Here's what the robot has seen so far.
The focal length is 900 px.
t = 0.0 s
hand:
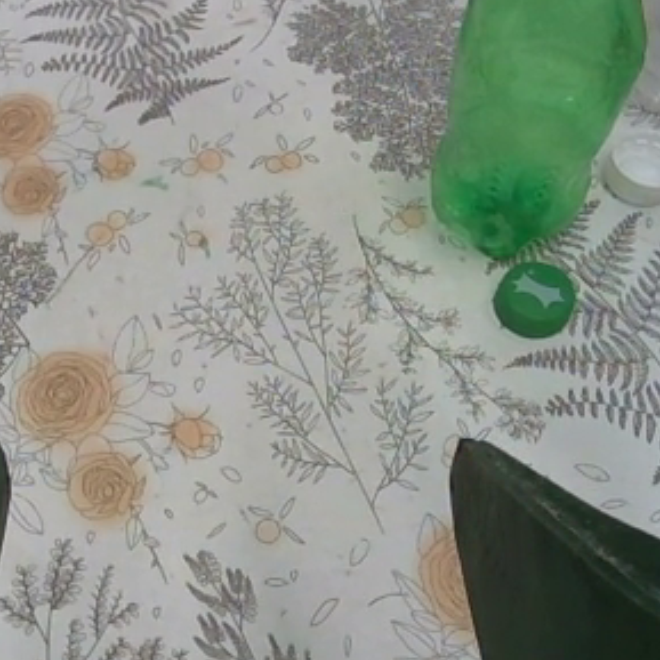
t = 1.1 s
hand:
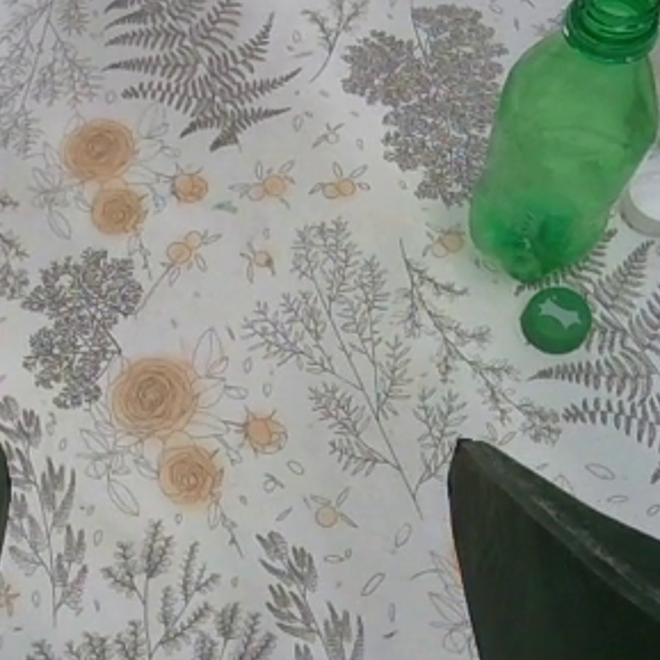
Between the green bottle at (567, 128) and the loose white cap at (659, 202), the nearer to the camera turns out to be the green bottle.
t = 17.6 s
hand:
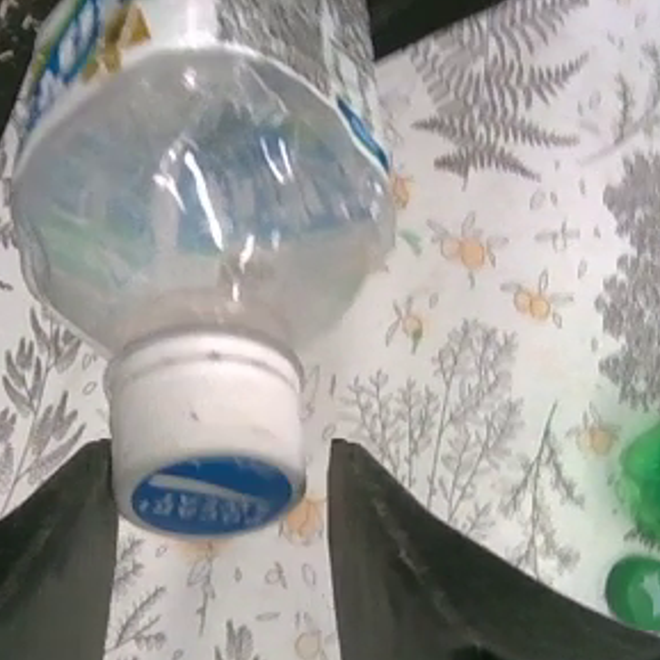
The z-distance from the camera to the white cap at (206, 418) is 12.6 centimeters.
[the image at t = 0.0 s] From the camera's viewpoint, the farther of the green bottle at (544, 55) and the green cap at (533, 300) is the green cap.
